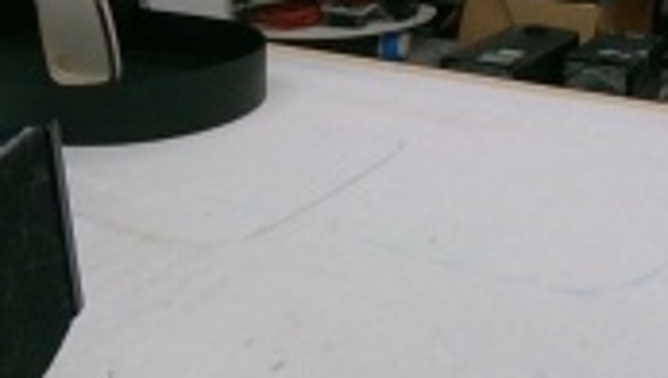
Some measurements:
What's the 3D distance point 639,82 to point 623,5? Measure in m. -> 0.82 m.
Work out how far point 588,202 is from the camera's viewpoint. Measure in m. -> 0.33 m.
how far apart point 565,55 and point 206,28
Measure in m. -> 1.40 m.
Find the distance between point 445,160 and the camera. Measure in m. -> 0.37 m.
Judge whether point 461,63 lies more than 4 m away from the camera. -> No.
